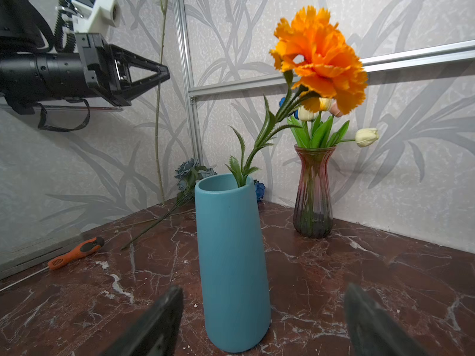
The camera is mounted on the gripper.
Would shifting the orange marigold a little to the right in the picture bring it closer to the blue vase there?
no
After a horizontal flip of this photo, the orange marigold would be on which side of the gripper: left or right?
left
A helper must lay a rope straight from the camera to one object. Which requires the longest rope, the orange marigold or the blue vase?
the blue vase
